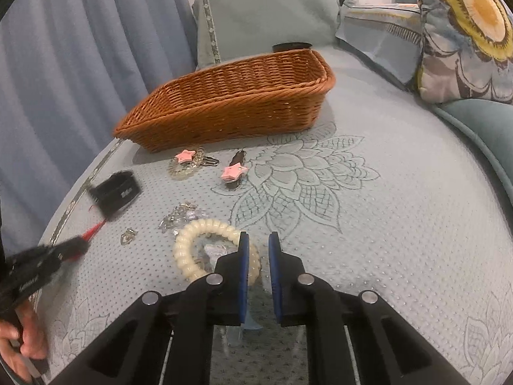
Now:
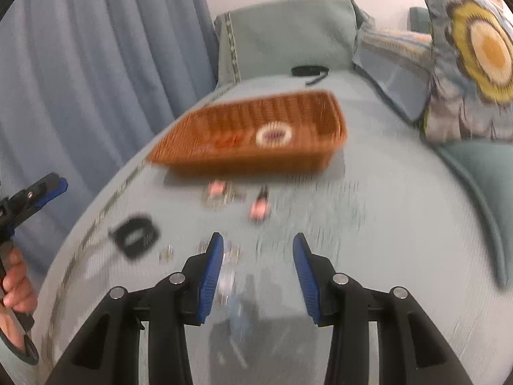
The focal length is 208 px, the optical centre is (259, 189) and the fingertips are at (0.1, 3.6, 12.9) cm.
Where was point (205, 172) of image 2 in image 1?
[174, 142]
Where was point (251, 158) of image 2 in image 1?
[220, 111]
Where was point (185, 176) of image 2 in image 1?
[155, 151]
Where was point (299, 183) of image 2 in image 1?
[282, 144]
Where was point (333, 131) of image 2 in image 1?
[318, 77]
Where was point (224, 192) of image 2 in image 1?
[193, 158]
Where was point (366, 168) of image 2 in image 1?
[360, 125]
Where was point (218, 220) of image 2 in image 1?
[188, 188]
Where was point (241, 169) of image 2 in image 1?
[213, 134]
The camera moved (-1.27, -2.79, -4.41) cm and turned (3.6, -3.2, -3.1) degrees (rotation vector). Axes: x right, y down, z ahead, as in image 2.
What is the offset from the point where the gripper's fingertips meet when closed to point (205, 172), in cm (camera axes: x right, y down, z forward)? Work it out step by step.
Match in image 1: (174, 142)
Lens distortion: too large to triangulate
Estimated depth ≈ 29.9 cm
Right of the camera ≈ -8.0 cm
Down from the camera ≈ -2.5 cm
From the fingertips = (right, down, depth) - fingertips = (-8.0, -2.5, 29.9) - (0.1, 3.6, 12.9) = (-8.1, -6.1, 17.0) cm
Between the fingers? no
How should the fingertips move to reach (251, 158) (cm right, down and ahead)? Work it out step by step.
Match in image 1: (220, 111)
Lens distortion: too large to triangulate
Estimated depth ≈ 23.5 cm
Right of the camera = (x - centre x) * depth / focal length = (251 - 259) * 23.5 / 208 = -0.9 cm
Down from the camera = (y - centre y) * depth / focal length = (158 - 189) * 23.5 / 208 = -3.5 cm
From the fingertips = (right, down, depth) - fingertips = (-0.9, -3.5, 23.5) - (0.1, 3.6, 12.9) = (-1.0, -7.1, 10.6) cm
Between the fingers? no
